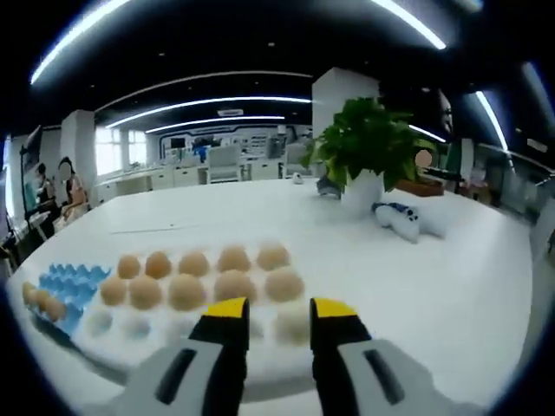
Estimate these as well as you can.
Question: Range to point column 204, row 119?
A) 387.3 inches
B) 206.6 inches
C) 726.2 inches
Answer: B)

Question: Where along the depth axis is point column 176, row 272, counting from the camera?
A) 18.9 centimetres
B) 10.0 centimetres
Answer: A)

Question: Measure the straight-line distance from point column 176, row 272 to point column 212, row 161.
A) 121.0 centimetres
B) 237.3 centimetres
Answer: B)

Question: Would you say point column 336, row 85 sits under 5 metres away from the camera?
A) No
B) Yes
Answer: B)

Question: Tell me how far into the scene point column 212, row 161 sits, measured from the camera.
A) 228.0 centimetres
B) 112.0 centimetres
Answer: A)

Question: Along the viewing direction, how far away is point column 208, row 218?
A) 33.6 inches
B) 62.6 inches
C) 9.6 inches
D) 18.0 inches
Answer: D)

